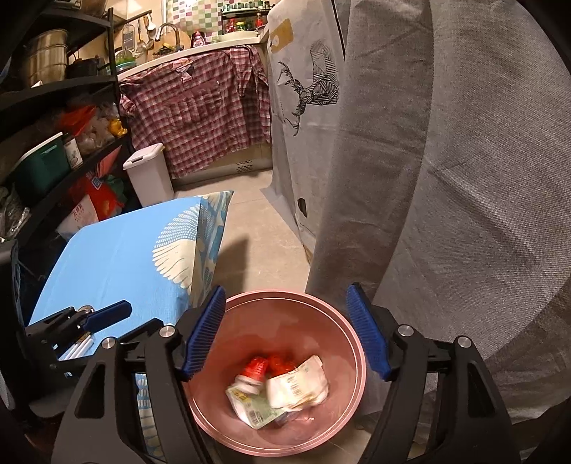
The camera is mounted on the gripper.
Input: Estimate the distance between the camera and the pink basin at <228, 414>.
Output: 274 mm.
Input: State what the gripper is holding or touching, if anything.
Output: The gripper's jaws are open and it doesn't appear to be holding anything.
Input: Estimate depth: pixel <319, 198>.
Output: 499 mm.
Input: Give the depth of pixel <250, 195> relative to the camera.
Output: 1135 mm.
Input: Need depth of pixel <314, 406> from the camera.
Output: 343 mm.
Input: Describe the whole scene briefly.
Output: A black gripper is over a reddish-pink basin containing a few packets and red items, with another black gripper or arm visible at the left. A table with a blue patterned cloth and dark shelves full of household items are on the left, and a large grey curtain hangs on the right. In the background, a checked red cloth hangs beneath a kitchen counter, near a white bin.
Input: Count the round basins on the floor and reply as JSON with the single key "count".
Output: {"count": 1}
